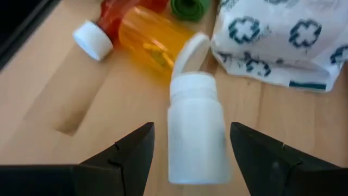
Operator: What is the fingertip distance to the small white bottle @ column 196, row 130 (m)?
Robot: About 0.005 m
